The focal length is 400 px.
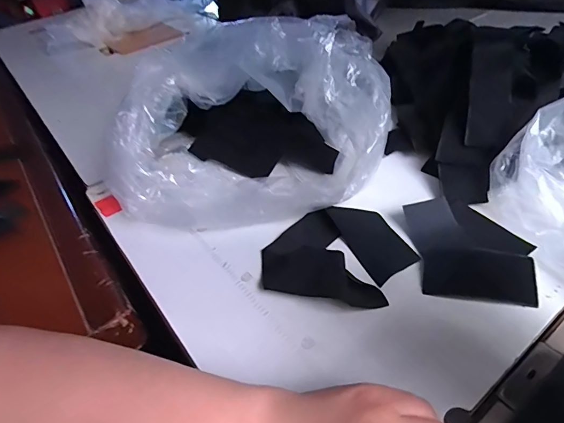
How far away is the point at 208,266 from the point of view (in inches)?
17.03

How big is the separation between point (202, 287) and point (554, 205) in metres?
0.367

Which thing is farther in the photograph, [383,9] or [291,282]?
[383,9]

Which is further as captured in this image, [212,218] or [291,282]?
[212,218]

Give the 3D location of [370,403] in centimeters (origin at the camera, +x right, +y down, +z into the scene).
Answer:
(5.3, 11.5, 23.6)

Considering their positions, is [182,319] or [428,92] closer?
[182,319]

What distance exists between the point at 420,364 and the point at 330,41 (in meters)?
0.326

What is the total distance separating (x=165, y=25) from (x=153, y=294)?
3.323 feet

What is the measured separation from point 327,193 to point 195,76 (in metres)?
0.239

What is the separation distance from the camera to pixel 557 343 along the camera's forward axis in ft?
1.014

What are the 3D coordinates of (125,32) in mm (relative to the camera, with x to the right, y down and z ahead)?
(-440, -504, 1156)

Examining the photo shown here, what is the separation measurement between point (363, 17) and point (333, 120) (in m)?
0.485

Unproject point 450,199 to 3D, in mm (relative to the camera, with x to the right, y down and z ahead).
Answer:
(192, -14, 442)

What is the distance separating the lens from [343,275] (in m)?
0.370

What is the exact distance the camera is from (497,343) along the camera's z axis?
320 mm

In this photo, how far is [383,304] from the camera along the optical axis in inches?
14.21

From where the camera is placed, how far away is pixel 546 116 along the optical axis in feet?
1.374

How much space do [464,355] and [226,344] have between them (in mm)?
206

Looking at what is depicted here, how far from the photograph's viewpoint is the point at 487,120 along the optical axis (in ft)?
1.528

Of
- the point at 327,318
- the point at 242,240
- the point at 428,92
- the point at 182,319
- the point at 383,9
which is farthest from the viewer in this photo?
the point at 383,9

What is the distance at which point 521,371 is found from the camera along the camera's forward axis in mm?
299

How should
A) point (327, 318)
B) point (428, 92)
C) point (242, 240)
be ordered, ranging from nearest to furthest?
point (327, 318) → point (242, 240) → point (428, 92)

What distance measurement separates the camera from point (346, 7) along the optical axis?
86.1 cm
